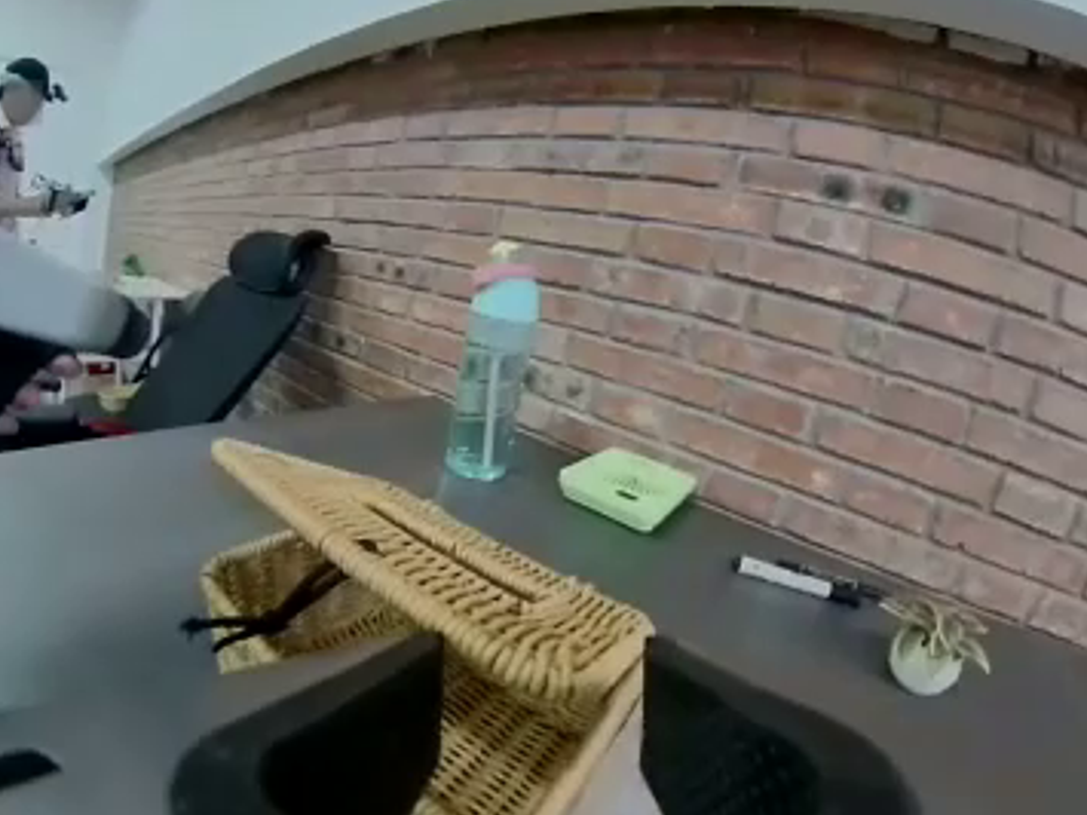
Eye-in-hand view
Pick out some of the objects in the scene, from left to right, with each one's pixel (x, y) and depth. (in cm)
1. blue water bottle: [497, 350]; 51.1 cm
2. green plastic box: [626, 488]; 53.2 cm
3. small potted plant: [932, 644]; 27.7 cm

